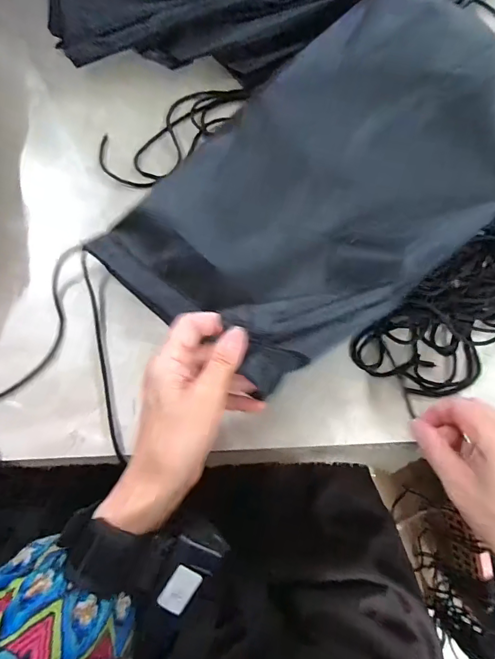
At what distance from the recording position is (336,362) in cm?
35.1

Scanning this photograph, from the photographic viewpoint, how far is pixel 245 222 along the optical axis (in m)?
0.360

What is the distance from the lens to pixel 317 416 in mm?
341

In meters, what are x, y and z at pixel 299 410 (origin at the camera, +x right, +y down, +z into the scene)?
(0.045, 0.070, 0.345)

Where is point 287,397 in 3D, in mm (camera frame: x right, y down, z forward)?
(35, 59, 350)

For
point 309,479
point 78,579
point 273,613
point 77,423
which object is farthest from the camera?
point 309,479

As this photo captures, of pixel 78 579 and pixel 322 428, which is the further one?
pixel 322 428

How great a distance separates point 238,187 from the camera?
1.173ft

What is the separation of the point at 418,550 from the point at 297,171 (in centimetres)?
92.3

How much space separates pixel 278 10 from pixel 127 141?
219mm

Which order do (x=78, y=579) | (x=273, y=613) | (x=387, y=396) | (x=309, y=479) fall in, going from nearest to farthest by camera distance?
(x=78, y=579), (x=387, y=396), (x=273, y=613), (x=309, y=479)

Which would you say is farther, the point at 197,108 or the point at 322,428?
the point at 197,108

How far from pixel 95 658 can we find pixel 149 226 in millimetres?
307

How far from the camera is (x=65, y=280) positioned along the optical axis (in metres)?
0.394

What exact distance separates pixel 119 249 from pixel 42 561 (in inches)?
9.55

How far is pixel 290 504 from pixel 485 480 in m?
0.290

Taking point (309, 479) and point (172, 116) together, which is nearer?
point (172, 116)

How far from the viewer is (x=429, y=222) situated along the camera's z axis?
31.6 cm

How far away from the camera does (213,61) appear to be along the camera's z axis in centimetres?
45.4

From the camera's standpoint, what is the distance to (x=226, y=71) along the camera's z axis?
0.456 metres

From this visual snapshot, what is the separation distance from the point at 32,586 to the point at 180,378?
0.140 m

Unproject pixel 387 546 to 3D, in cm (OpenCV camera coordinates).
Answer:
(17.0, 26.1, 48.0)

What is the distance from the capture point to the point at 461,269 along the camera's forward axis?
1.151 ft
